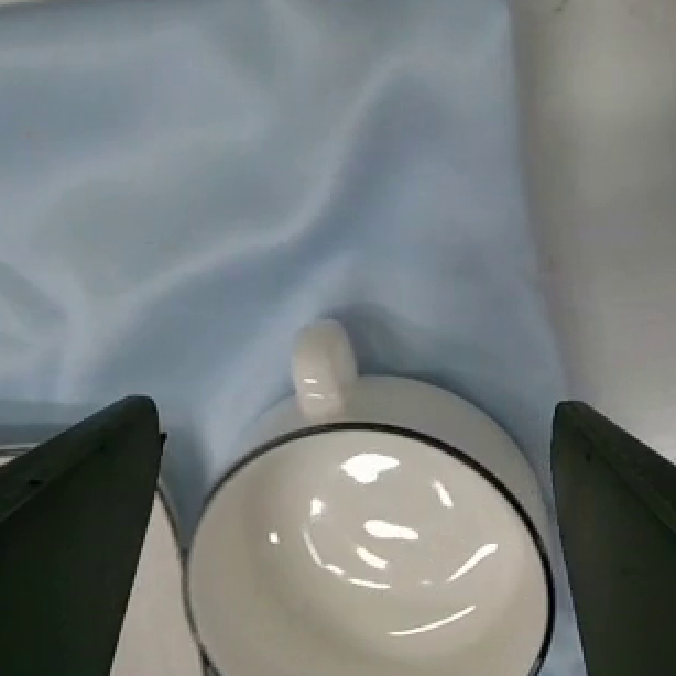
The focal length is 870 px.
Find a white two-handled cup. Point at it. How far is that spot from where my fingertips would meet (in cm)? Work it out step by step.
Where the fingertips would meet: pixel (351, 419), depth: about 14.9 cm
White two-handled cup: pixel (373, 595), depth: about 27.9 cm
Forward = object depth - fingertip depth = 27.9 - 14.9 = 13.0 cm
Right of the fingertips: about 0.2 cm
Down from the fingertips: about 7.4 cm
Total distance = sqrt(forward^2 + right^2 + down^2) = sqrt(13.0^2 + 0.2^2 + 7.4^2) = 15.0 cm
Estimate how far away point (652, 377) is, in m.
0.273
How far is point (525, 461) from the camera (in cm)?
26.0
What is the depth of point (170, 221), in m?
0.260
